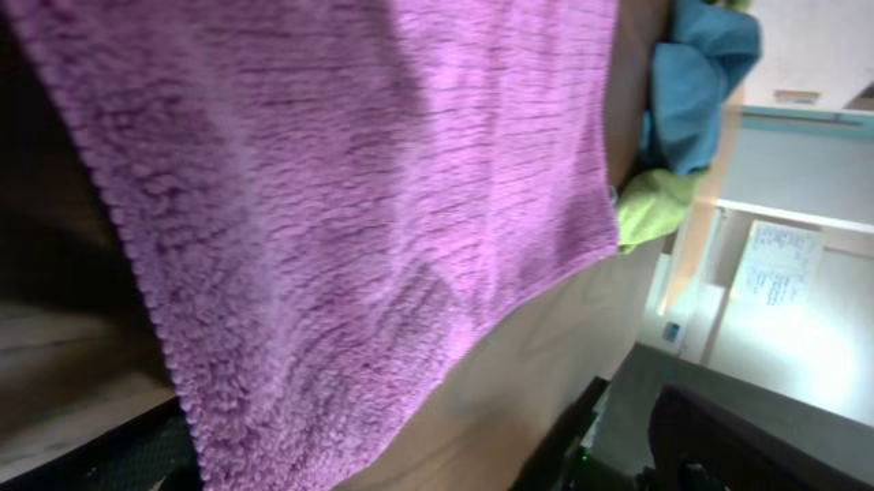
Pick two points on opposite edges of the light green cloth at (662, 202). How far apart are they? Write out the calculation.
True size ≈ 7.1 cm
Endpoints: (662, 169), (662, 235)
Apparent size = 235 - 169 = 66 px
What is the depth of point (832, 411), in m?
2.849
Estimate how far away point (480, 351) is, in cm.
25.5
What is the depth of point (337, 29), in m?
0.115
